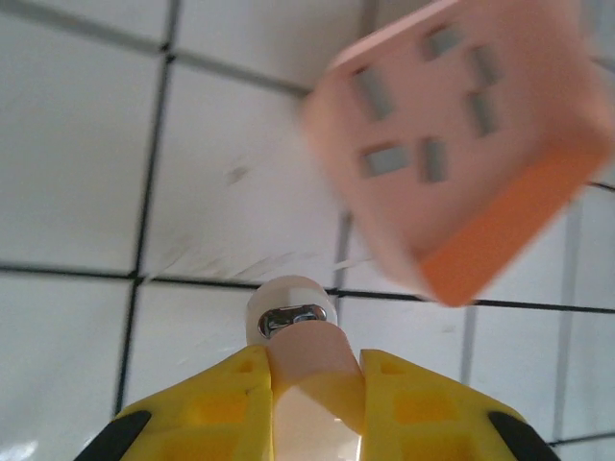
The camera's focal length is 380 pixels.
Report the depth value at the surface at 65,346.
approx. 15.2 centimetres

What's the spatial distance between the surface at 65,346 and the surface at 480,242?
approx. 21.3 centimetres

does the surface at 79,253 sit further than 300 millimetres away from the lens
no

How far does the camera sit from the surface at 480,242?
approx. 21.9 centimetres

